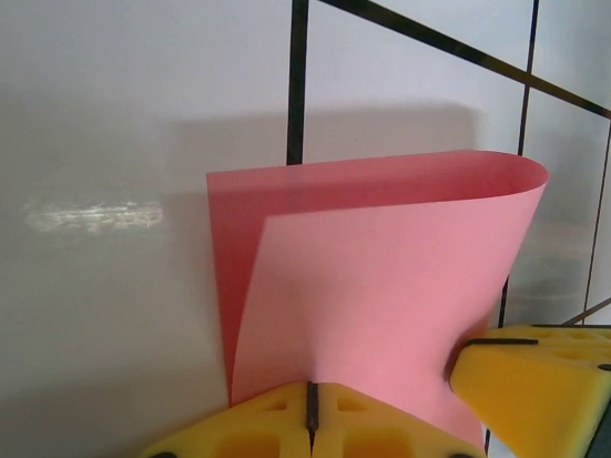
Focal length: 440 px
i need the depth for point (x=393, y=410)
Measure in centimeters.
Approximately 7.6 cm
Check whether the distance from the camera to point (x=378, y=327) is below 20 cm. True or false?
True
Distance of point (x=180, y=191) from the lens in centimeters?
Approximately 7.0 cm
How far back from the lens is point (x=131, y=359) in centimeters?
Approximately 6.8 cm
